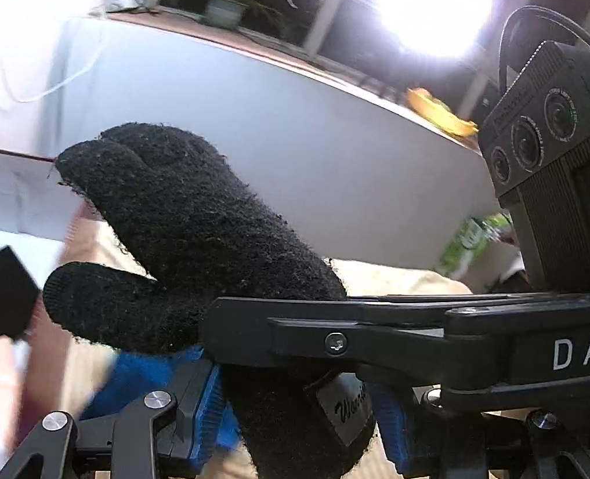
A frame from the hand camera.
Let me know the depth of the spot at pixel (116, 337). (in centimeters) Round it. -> 11 centimeters
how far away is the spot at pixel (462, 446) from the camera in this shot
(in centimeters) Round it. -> 6 centimeters
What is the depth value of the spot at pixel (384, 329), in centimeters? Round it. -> 8 centimeters
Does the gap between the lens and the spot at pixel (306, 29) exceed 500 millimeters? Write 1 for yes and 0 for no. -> 1
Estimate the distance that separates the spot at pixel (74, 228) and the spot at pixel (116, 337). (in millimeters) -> 159 millimeters
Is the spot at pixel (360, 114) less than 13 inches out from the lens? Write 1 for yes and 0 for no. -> 0
